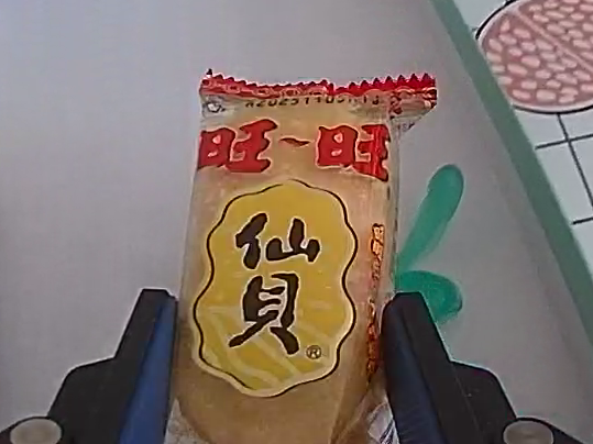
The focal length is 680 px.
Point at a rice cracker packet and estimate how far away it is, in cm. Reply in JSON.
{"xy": [275, 410], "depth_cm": 9.9}
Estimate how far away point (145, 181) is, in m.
0.22
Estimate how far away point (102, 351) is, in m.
0.18
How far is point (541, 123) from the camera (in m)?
0.20
